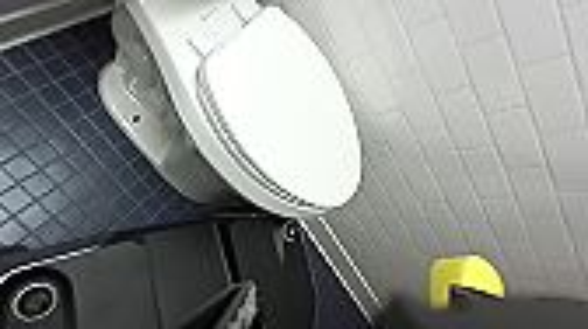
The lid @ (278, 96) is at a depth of 61 cm.
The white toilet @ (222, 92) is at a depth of 52 cm.
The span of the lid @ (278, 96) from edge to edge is 41 cm.
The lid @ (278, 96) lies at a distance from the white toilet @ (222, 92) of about 13 cm.
